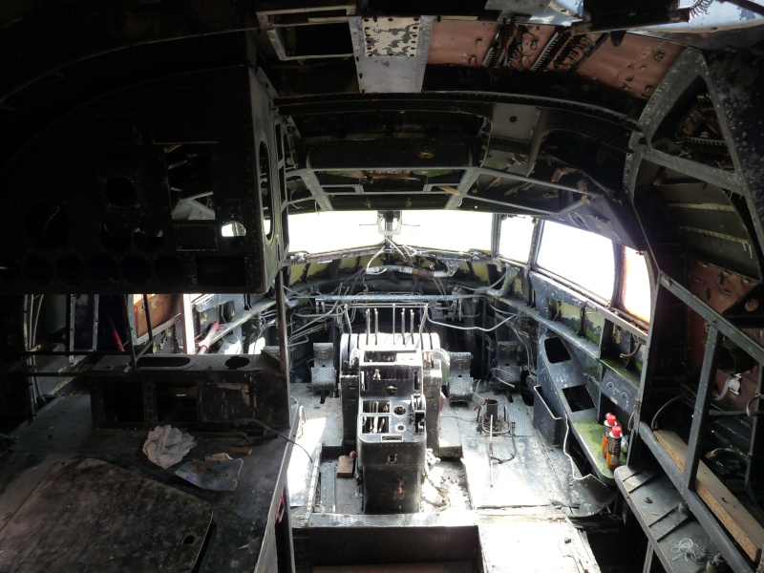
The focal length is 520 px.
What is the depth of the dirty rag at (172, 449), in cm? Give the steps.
Edge pixels: (180, 429), (151, 462)
Physical span: about 29.3 cm
Span in the image = sqrt((180 - 151)^2 + (462 - 429)^2) = 44 px
Depth = focal length * physical span / span in the image = 520 * 29.3 / 44 = 346.3 cm
